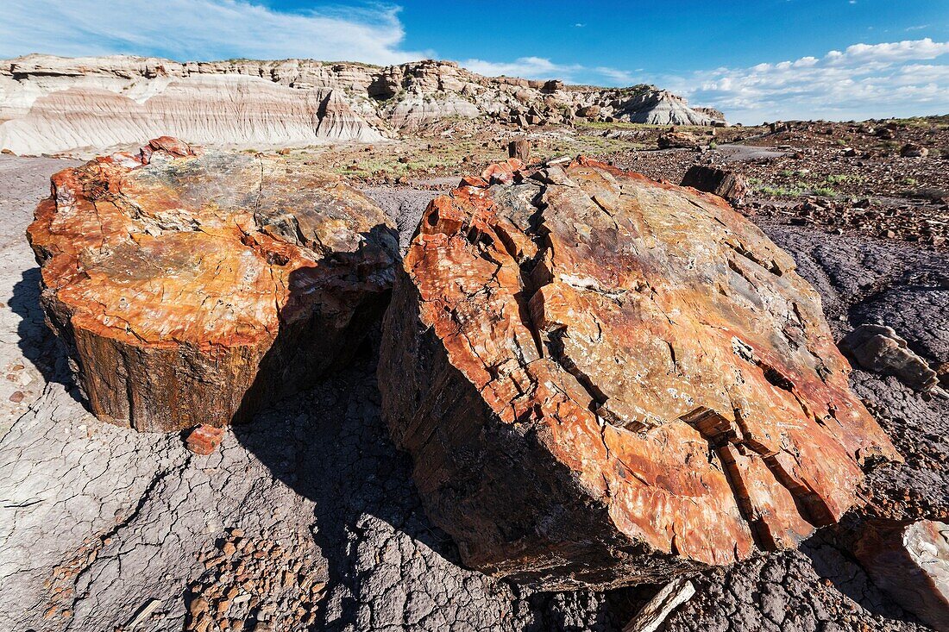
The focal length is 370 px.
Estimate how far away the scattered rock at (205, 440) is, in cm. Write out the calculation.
Opposite edges: (185, 440), (222, 440)
Actual size ≈ 34.7 cm
Apparent size = 222 − 185 = 37 px
Distance = focal length × actual size / apparent size = 370 × 34.7 / 37 = 347.0 cm
